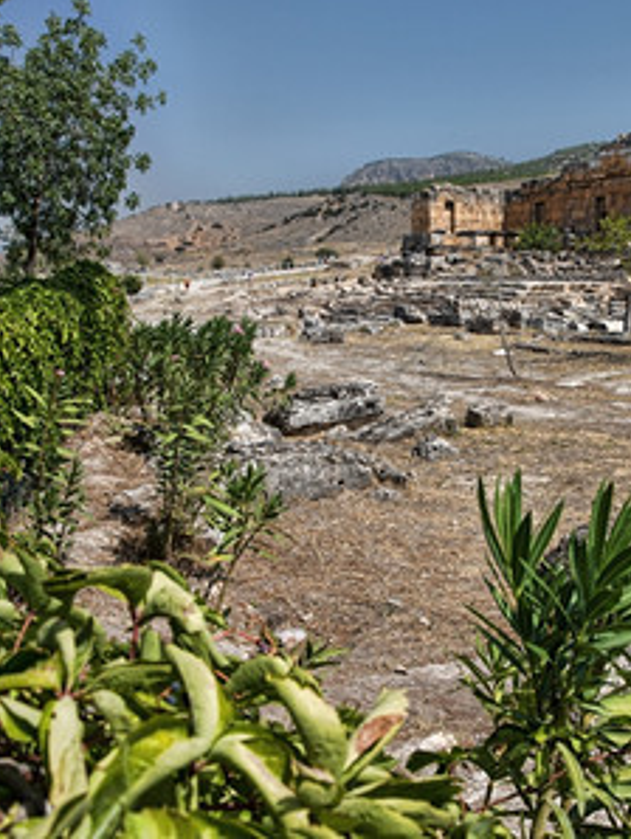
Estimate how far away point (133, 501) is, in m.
5.934
